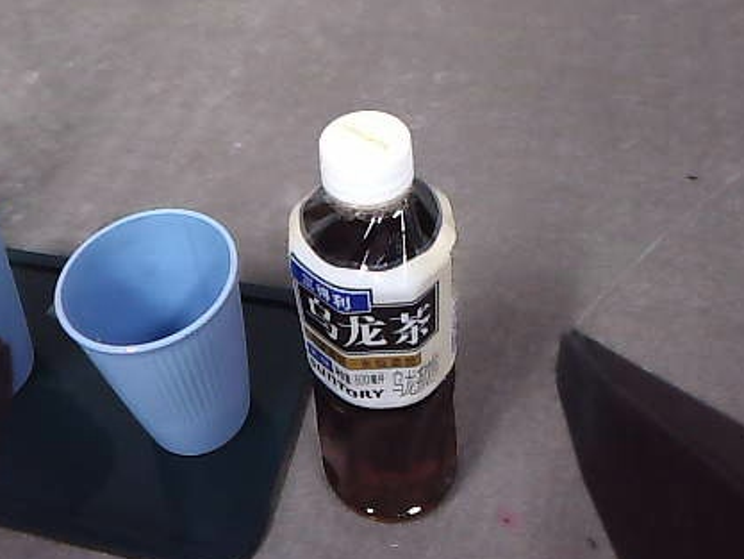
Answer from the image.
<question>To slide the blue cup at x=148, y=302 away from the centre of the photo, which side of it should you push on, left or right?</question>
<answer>right</answer>
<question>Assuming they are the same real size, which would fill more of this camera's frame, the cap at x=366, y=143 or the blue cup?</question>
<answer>the cap</answer>
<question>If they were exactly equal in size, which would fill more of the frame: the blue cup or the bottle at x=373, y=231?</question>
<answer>the bottle</answer>
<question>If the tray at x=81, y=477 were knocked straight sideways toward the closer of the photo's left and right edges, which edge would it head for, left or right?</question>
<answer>left</answer>
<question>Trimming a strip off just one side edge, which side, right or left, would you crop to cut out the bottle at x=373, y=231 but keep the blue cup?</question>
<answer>right</answer>
